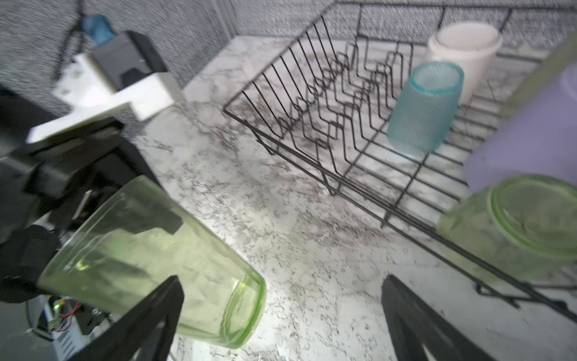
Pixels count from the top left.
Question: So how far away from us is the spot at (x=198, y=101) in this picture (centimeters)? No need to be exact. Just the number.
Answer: 59

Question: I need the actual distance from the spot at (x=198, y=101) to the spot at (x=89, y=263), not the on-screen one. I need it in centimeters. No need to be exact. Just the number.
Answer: 55

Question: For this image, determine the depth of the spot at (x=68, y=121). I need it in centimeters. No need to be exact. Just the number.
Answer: 13

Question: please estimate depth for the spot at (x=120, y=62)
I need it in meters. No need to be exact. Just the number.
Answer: 0.13

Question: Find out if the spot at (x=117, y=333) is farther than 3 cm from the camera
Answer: Yes.

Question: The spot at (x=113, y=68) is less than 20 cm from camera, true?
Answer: Yes.

